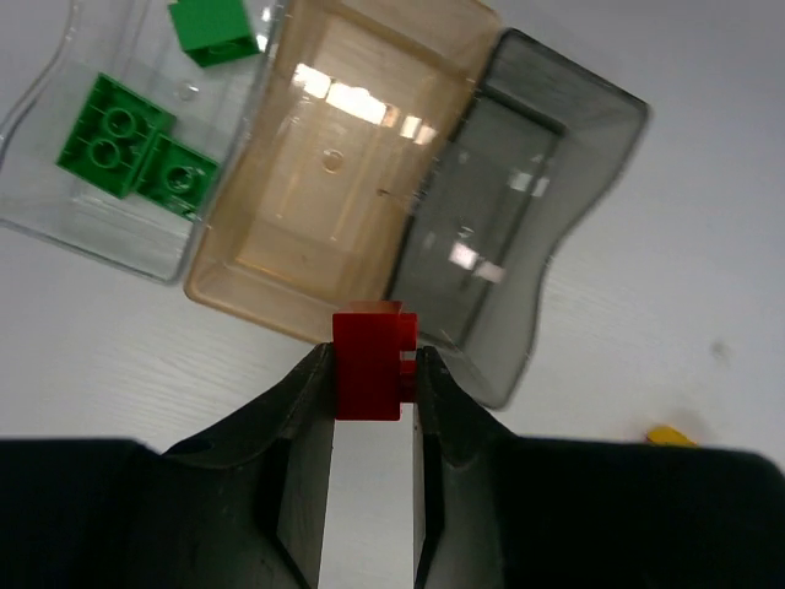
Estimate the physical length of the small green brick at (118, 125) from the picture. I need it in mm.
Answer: 47 mm
